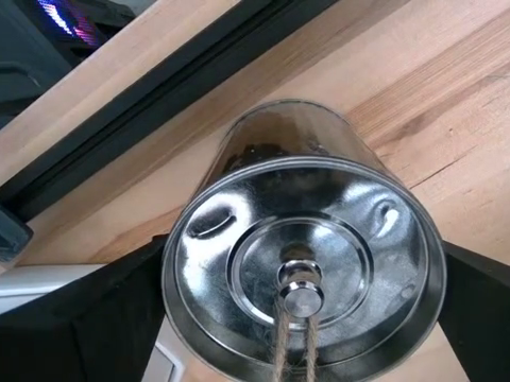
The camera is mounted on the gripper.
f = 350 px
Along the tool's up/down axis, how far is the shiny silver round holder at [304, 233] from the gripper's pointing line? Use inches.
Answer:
up: 0.7 inches
